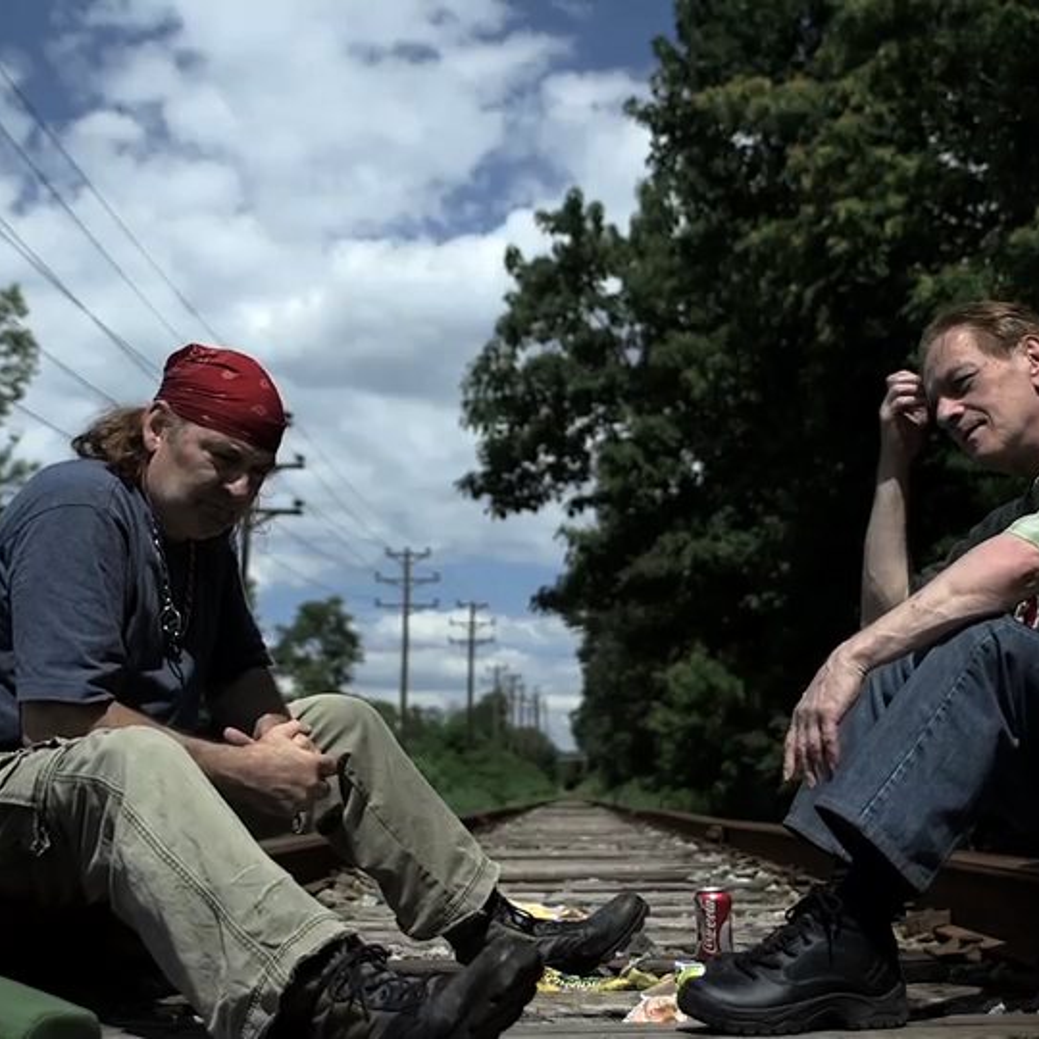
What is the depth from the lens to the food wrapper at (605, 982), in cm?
365.8
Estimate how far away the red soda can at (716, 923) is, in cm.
374.8
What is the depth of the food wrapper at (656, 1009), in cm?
314.8
